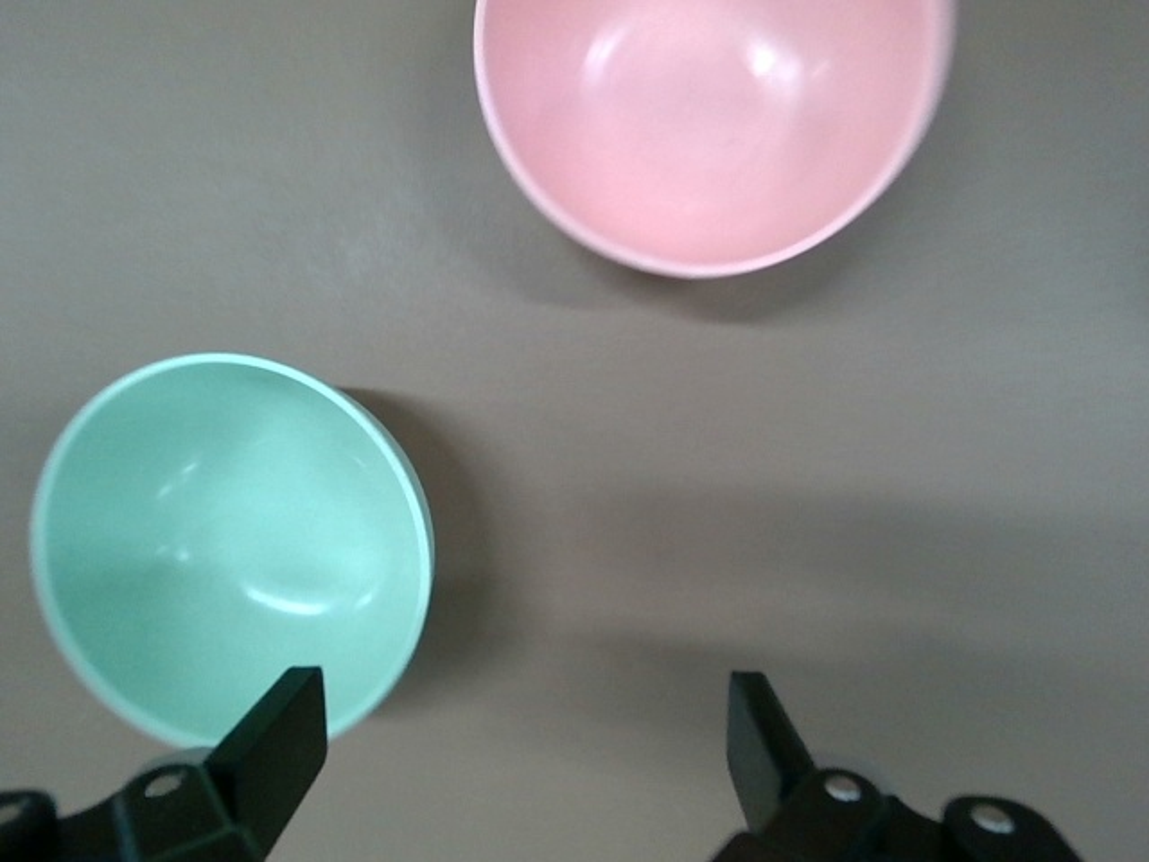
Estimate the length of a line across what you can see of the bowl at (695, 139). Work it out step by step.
Physical span ~ 12.4 cm
Opposite edges: (492, 139), (920, 139)
Span in the image = 920 - 492 = 428 px
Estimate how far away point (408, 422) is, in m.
0.273
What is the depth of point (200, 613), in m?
0.268
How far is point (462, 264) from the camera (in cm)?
26.5
